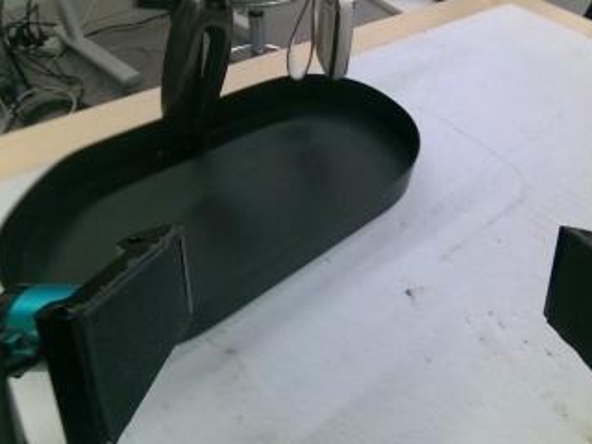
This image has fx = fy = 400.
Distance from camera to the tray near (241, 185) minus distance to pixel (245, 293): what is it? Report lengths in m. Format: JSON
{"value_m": 0.073}
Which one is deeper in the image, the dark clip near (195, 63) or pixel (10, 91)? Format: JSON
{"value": "pixel (10, 91)"}
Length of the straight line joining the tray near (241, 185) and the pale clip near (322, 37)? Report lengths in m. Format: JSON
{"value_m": 0.124}
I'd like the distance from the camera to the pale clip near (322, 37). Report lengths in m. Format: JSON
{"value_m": 0.289}
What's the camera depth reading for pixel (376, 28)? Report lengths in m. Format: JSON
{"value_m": 0.538}
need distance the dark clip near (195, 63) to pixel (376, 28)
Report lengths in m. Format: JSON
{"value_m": 0.356}
